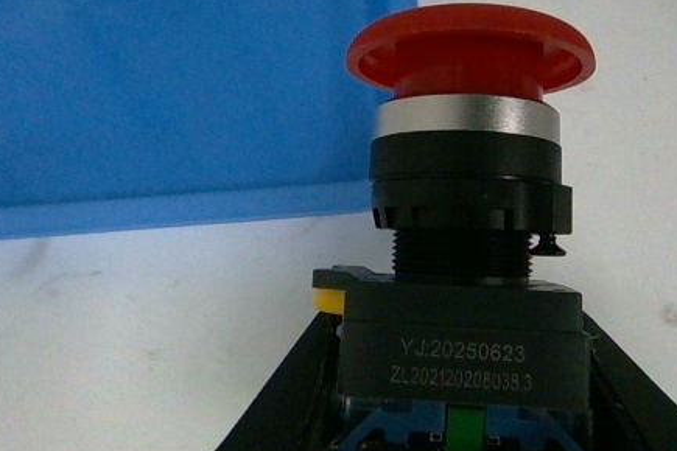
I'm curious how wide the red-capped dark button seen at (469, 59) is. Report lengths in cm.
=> 1.2 cm, roughly.
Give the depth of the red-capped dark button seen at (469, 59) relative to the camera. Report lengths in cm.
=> Depth: 8.3 cm.
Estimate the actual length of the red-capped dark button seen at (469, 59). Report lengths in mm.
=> Roughly 34 mm.
